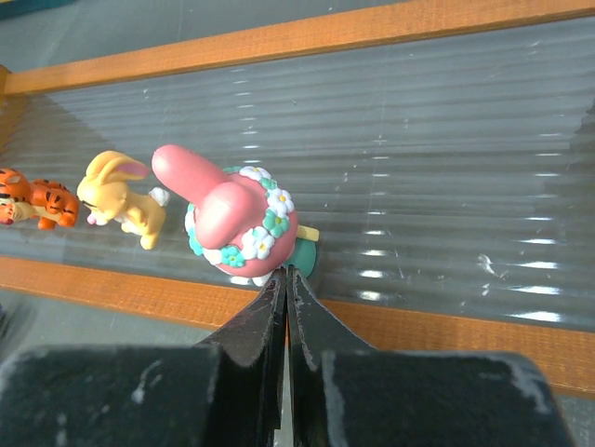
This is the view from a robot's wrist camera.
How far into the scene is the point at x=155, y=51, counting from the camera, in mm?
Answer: 274 mm
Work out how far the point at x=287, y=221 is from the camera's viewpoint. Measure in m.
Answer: 0.129 m
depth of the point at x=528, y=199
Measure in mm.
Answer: 161 mm
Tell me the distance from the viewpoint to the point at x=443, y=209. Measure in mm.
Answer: 172 mm
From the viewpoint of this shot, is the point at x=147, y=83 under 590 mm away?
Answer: Yes
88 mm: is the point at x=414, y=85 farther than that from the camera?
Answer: Yes
